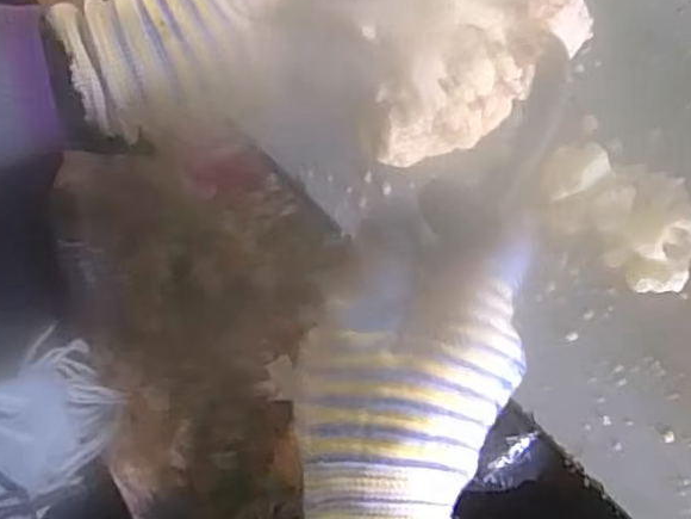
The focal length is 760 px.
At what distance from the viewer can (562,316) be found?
334 millimetres

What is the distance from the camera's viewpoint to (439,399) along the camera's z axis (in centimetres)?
22.1

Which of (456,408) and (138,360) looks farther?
(138,360)

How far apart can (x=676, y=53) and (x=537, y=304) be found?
5.59 inches

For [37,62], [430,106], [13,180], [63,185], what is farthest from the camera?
[63,185]

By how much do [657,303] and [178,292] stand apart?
1.264 ft

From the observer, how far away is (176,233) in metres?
0.624

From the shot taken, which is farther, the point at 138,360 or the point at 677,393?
the point at 138,360

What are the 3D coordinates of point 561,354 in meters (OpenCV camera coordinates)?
(0.095, 0.042, 0.331)

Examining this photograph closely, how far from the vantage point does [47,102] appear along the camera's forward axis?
281 millimetres

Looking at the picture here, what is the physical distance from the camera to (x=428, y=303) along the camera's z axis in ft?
0.760

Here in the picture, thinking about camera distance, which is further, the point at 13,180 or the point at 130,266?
the point at 130,266

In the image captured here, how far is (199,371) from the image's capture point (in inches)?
23.21

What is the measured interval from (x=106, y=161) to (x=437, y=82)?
13.68 inches

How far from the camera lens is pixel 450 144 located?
315 millimetres

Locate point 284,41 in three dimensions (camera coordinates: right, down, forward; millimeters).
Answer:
(-23, -81, 285)

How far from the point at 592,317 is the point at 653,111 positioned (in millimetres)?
103

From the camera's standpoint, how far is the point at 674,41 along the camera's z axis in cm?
35.9

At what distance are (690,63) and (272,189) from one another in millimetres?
372

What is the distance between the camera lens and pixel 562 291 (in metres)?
0.335

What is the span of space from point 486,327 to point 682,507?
0.530ft

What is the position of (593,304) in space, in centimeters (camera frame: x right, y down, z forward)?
(11.0, 2.0, 33.4)

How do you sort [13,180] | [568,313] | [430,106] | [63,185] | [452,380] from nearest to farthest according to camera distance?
[452,380], [430,106], [568,313], [13,180], [63,185]
